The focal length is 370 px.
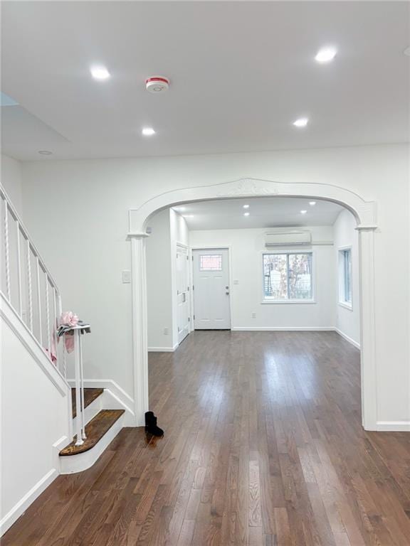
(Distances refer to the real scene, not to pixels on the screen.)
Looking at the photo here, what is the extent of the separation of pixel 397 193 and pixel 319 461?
2406mm

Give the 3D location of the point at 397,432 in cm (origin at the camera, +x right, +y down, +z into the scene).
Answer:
(174, 144, 334)

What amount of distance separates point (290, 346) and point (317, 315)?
182cm

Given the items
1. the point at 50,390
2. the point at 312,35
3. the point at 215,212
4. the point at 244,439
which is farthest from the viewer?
the point at 215,212

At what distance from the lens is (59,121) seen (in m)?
2.76

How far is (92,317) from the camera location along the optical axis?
3709 mm

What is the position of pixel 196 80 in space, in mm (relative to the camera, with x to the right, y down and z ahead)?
(-49, -1151, 2211)

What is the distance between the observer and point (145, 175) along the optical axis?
3662mm

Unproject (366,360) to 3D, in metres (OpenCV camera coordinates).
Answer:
(1.49, 0.80, 3.39)

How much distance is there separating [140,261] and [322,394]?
263 centimetres

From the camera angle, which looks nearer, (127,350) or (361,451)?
(361,451)

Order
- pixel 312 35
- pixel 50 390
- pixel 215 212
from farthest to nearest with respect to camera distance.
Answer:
pixel 215 212
pixel 50 390
pixel 312 35

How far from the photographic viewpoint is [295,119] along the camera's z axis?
2.83 metres

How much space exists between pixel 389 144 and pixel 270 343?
4.68 m

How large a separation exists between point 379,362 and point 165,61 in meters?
3.01

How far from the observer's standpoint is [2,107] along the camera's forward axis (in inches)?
104

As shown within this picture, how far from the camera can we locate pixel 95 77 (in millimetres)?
2143

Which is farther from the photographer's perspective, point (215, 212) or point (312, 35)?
point (215, 212)

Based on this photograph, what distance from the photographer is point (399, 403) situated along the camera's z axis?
3.38 meters

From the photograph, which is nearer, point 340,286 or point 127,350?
point 127,350

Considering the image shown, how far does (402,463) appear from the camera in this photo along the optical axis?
2816 millimetres

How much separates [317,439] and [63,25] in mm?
3403

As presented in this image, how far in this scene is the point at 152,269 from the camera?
6844mm
